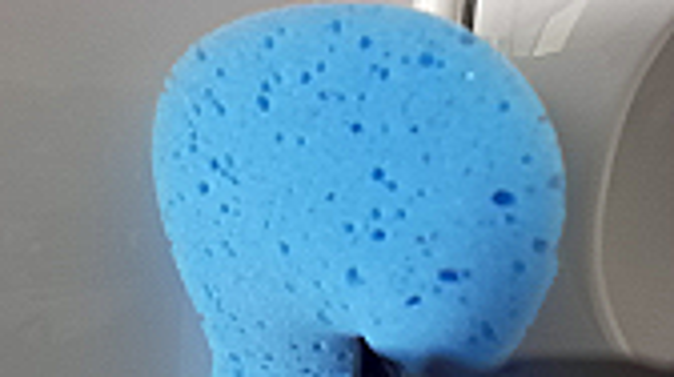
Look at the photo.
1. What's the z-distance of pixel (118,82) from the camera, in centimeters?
10.9
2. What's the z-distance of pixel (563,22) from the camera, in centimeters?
14.5
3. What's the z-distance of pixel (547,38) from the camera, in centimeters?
14.8
